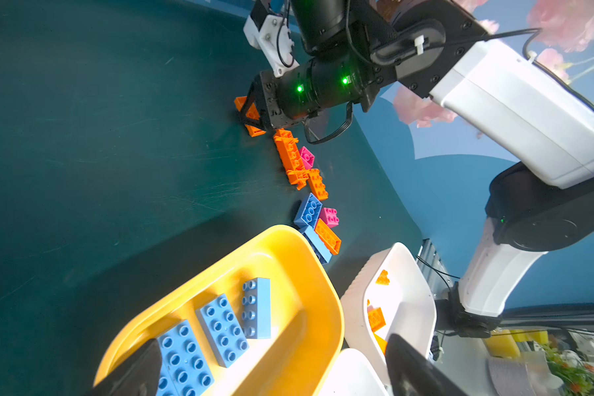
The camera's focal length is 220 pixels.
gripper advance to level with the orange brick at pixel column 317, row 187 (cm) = 35.9
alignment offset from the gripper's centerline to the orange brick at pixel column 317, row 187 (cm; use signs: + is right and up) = [9.6, -6.1]
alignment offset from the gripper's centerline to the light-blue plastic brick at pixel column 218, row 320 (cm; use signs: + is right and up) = [-5.5, -11.2]
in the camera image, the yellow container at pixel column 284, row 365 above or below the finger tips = below
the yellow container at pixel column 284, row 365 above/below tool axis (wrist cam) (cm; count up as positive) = -19.4
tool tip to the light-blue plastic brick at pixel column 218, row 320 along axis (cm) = 10.8
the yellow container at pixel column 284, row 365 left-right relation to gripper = right
